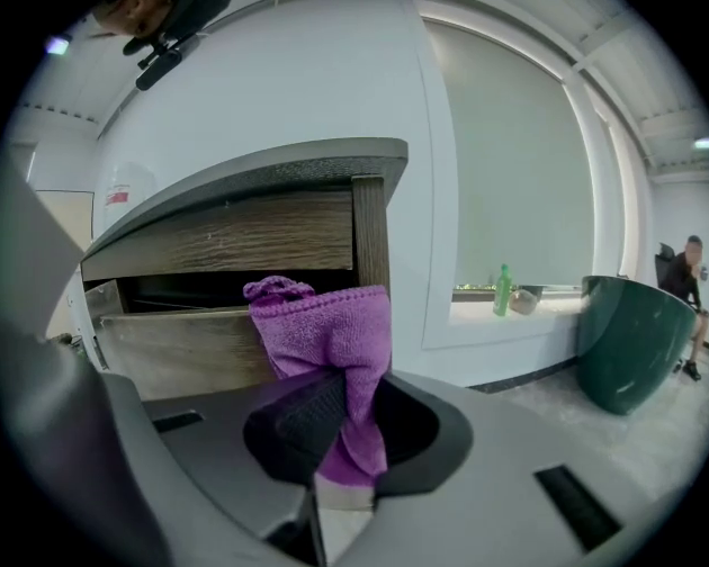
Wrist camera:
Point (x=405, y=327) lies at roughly 60 cm from the camera.
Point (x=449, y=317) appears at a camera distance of 63 cm.
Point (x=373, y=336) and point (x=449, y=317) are 67 cm apart.
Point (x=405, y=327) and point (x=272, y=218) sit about 59 cm from each other.
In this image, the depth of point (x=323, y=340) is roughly 9 cm.
